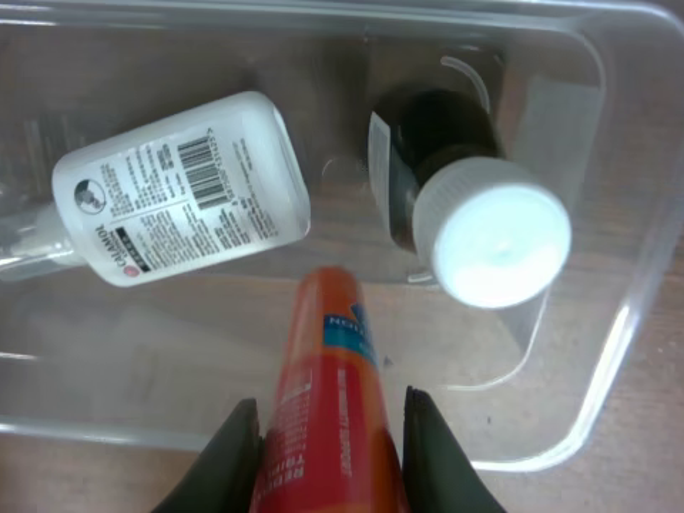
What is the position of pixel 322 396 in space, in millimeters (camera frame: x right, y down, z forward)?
(-4, 26, 84)

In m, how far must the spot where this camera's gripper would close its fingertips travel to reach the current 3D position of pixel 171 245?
0.115

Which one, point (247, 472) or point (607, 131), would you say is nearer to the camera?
point (247, 472)

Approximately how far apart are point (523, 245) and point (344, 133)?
122 millimetres

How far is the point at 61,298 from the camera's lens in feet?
0.769

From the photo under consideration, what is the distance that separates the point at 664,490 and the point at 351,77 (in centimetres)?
30.4

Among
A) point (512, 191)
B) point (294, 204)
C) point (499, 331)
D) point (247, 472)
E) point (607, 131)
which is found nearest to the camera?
point (247, 472)

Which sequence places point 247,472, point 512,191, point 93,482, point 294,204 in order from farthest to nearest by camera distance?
point 93,482 > point 294,204 > point 512,191 > point 247,472

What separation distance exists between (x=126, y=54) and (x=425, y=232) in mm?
158

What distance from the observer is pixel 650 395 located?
0.262 metres

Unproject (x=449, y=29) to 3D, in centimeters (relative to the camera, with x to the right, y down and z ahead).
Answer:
(4.2, -9.0, 18.6)

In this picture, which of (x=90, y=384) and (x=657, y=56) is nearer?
(x=657, y=56)

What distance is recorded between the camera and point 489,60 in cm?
19.1

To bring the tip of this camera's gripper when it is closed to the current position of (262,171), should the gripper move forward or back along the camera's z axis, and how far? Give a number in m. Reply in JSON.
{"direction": "forward", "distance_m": 0.076}

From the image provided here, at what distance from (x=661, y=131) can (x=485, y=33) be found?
8.7 cm

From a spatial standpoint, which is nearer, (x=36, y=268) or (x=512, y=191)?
(x=512, y=191)

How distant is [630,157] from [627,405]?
14.0 centimetres

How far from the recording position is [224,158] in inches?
6.65

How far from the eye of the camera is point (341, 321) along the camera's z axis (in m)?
0.107

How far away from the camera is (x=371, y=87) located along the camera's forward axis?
0.638 feet

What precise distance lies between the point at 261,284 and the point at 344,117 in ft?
0.298

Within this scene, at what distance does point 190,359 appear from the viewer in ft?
0.824

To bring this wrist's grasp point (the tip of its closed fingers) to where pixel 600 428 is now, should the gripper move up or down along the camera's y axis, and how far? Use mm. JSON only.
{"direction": "down", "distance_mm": 63}

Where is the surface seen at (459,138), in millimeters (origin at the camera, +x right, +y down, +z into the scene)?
(31, -31, 125)

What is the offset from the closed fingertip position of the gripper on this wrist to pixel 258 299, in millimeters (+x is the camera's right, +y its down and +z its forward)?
(-36, -12, 141)

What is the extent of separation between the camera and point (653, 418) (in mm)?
269

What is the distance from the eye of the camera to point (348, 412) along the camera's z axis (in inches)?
3.19
